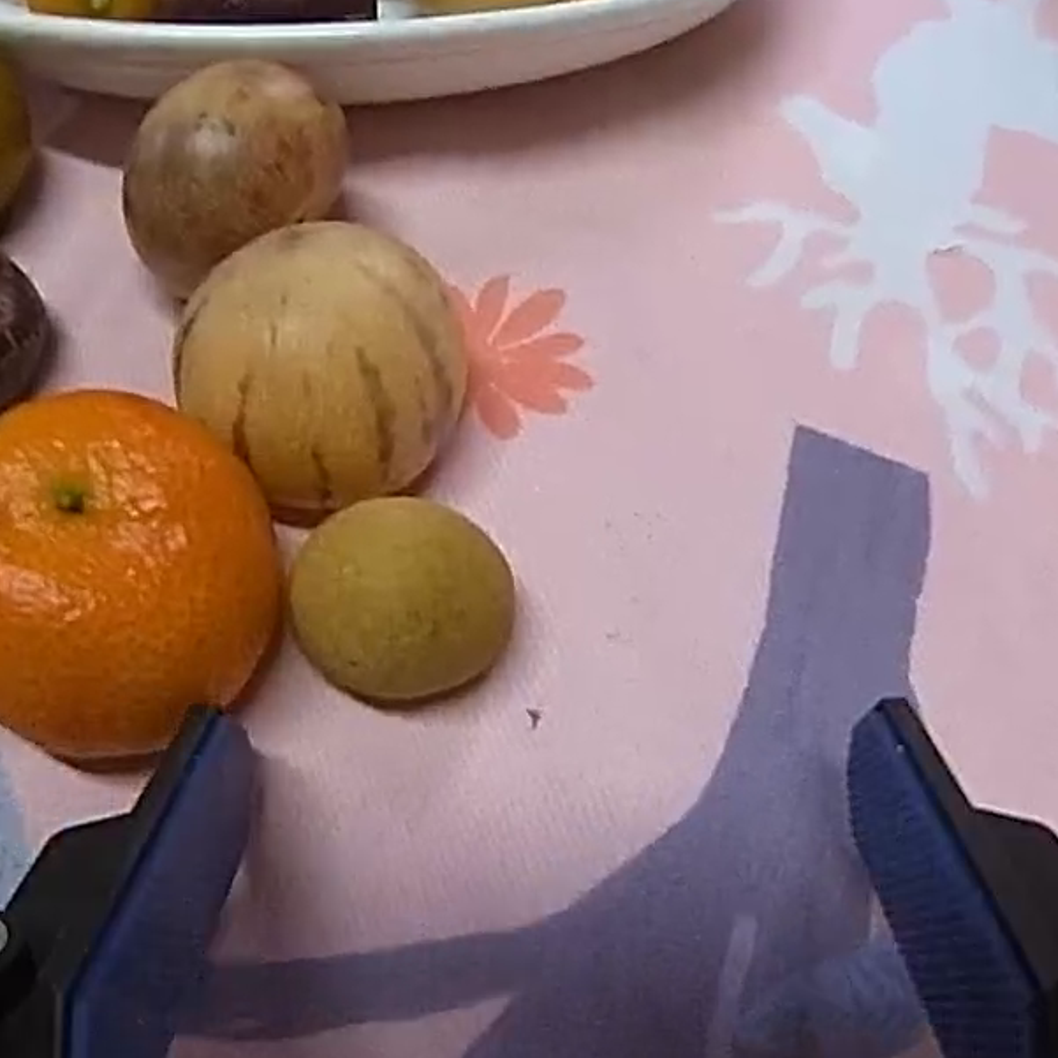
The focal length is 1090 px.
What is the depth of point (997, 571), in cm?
15.6
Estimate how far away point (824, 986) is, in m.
0.117
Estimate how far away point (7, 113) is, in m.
0.168
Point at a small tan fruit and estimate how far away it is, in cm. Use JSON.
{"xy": [321, 347], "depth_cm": 13.5}
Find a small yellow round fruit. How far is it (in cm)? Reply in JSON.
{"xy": [398, 594], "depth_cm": 12.6}
